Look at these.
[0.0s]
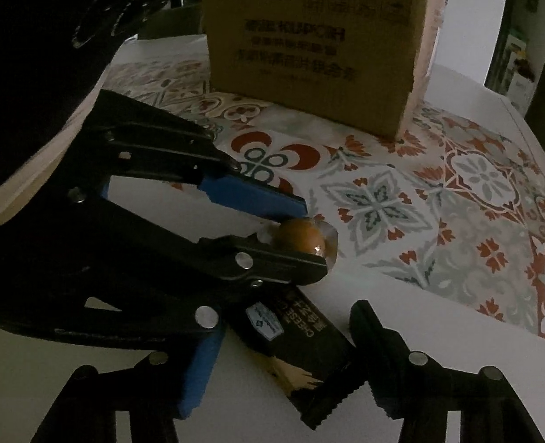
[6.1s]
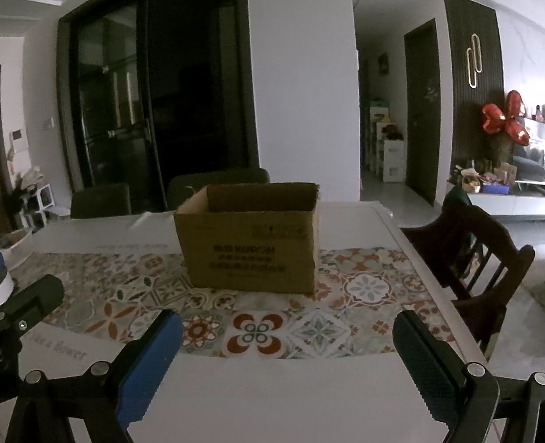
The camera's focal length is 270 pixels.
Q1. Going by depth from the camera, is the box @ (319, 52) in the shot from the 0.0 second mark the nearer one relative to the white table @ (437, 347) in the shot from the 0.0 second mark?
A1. No

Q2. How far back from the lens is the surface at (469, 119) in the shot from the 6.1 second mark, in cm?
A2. Approximately 192 cm.

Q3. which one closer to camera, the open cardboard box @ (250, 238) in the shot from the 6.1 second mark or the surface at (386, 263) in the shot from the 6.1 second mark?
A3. That would be the open cardboard box @ (250, 238) in the shot from the 6.1 second mark.

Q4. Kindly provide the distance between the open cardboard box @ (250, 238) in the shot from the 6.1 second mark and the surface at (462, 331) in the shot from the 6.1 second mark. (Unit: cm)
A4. The distance is about 36 cm.

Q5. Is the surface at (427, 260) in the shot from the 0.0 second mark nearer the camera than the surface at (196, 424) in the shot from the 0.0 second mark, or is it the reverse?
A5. It looks like the surface at (196, 424) in the shot from the 0.0 second mark is nearer.

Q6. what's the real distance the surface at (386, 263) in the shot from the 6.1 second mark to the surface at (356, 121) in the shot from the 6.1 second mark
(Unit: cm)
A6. That's roughly 117 cm.

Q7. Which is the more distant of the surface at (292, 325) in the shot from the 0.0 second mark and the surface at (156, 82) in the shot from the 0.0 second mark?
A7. The surface at (156, 82) in the shot from the 0.0 second mark is further.

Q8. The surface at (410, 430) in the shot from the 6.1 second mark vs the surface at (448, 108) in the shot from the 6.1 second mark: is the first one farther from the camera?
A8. No

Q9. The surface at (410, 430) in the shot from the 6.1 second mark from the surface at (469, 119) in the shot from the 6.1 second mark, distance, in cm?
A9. Roughly 270 cm.

